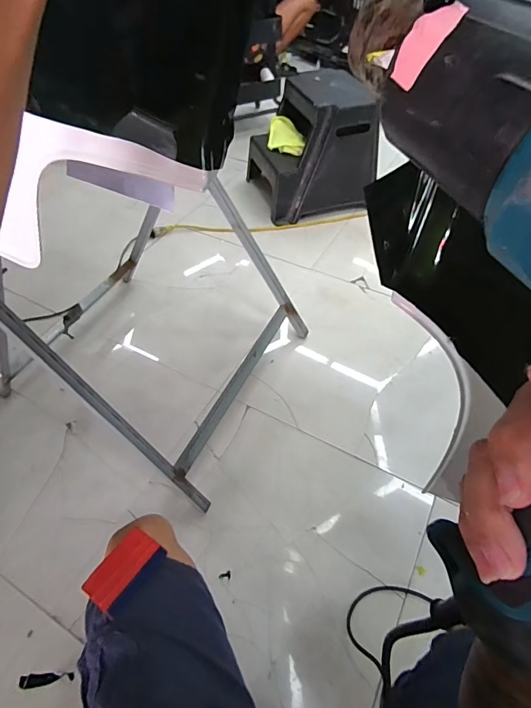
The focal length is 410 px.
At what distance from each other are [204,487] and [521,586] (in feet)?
2.826

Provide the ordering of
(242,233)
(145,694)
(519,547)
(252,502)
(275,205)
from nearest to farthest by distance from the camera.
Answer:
(519,547), (145,694), (252,502), (242,233), (275,205)

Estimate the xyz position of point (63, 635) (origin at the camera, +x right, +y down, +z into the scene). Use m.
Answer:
(-0.380, 0.528, 0.765)

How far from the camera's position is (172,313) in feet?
4.007

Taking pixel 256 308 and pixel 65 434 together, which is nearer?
pixel 65 434

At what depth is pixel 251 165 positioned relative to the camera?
1816 mm

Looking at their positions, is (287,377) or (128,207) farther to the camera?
(128,207)

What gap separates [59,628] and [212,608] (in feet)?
1.319

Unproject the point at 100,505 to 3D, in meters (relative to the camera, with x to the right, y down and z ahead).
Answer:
(-0.374, 0.345, 0.925)

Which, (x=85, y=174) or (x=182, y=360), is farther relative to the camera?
(x=182, y=360)

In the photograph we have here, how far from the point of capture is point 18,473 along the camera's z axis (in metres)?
0.966

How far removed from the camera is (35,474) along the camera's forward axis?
0.967 metres

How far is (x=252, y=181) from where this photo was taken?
1893mm

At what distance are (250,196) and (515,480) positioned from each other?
199.1 cm

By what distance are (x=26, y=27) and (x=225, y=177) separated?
1.938 m

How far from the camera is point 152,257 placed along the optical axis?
1.553 meters

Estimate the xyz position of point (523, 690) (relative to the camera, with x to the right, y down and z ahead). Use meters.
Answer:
(0.145, 0.189, 0.230)

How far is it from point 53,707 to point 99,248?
4.084 ft

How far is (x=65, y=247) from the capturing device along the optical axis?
4.378 ft

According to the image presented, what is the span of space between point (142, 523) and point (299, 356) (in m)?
0.639

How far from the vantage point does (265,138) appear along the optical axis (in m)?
1.669

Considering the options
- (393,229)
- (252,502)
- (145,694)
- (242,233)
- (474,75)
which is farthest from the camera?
(242,233)

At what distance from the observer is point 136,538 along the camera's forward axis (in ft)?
1.913
